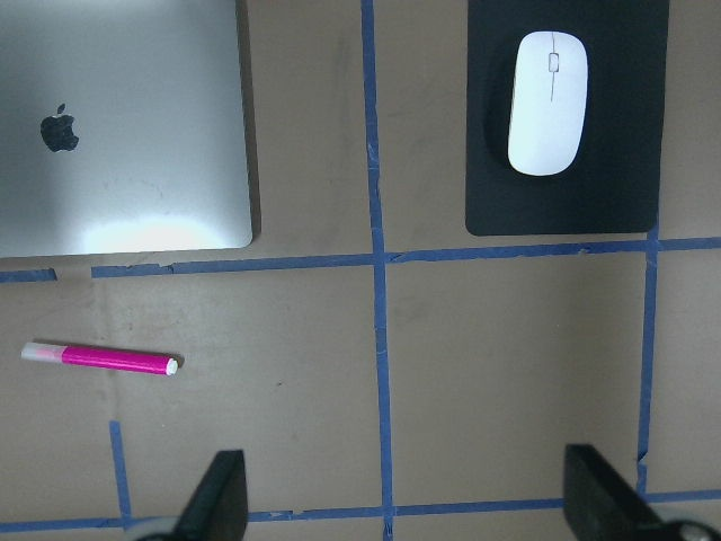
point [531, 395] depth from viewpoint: 47.6 centimeters
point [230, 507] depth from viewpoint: 13.0 centimeters
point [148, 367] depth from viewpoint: 46.2 centimeters
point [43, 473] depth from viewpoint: 48.7 centimeters
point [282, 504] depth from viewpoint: 49.3 centimeters
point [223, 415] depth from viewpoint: 47.9 centimeters
